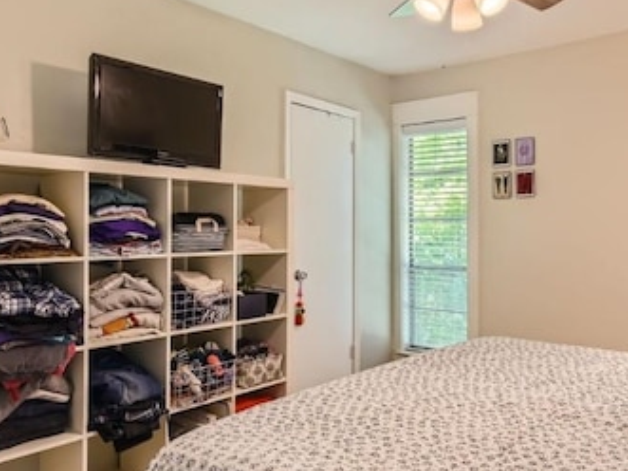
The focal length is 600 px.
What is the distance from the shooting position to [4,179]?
2726mm

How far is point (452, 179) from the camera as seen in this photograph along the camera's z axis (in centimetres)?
431

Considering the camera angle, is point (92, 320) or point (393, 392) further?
point (92, 320)

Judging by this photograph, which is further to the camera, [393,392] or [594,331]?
[594,331]

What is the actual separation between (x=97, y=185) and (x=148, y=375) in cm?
88

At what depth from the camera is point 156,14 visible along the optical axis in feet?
10.6

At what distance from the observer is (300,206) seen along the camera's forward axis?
4.03m

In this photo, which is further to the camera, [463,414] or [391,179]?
[391,179]

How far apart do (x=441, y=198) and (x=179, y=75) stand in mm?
2116

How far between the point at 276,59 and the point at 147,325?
1.88m

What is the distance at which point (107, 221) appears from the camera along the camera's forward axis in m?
2.71

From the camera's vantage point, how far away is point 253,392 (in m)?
3.30

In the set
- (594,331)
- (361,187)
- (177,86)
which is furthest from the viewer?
(361,187)

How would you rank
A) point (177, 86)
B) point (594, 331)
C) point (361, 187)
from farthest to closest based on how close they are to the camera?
point (361, 187)
point (594, 331)
point (177, 86)

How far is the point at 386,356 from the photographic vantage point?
4657 mm

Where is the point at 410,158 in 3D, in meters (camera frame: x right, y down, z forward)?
(0.77, -0.60, 4.58)

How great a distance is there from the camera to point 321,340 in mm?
4158

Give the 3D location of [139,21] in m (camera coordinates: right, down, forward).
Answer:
(-0.86, -1.08, 3.18)

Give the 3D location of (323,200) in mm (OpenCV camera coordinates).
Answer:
(86, -243, 4168)

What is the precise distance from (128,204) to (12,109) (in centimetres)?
62

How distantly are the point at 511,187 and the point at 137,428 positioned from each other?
2.69 metres

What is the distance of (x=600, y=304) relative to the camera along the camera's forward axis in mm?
3521

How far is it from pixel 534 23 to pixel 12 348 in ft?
9.97
